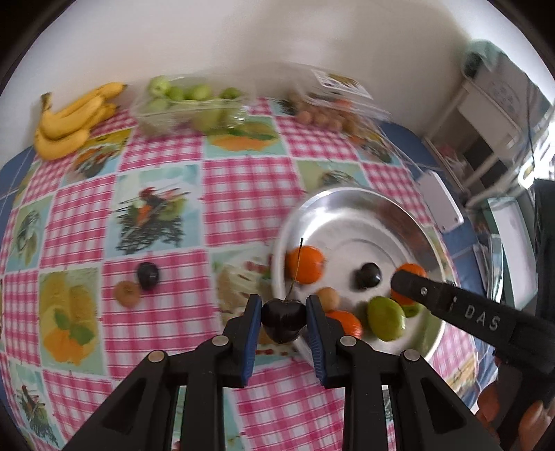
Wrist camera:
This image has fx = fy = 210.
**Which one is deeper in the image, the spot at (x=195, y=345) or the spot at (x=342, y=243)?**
The spot at (x=342, y=243).

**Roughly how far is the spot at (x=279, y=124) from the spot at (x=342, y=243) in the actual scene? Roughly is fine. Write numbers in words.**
Twenty-three centimetres.

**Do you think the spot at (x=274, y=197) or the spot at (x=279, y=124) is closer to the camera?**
The spot at (x=274, y=197).

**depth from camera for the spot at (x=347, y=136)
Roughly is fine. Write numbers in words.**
Thirty-six centimetres.

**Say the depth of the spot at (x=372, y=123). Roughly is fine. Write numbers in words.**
Thirty-four centimetres.

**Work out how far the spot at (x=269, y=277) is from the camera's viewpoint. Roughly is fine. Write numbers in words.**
Twenty-one centimetres.

